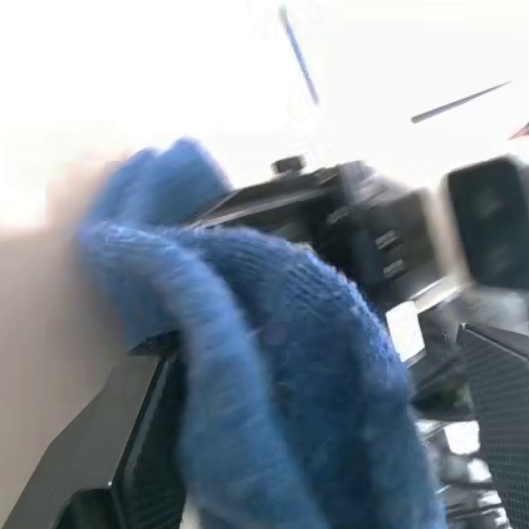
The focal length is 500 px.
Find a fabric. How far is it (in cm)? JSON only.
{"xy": [265, 489], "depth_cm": 7.3}
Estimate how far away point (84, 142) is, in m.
0.129
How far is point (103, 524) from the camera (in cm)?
6.1
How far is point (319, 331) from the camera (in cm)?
8.6
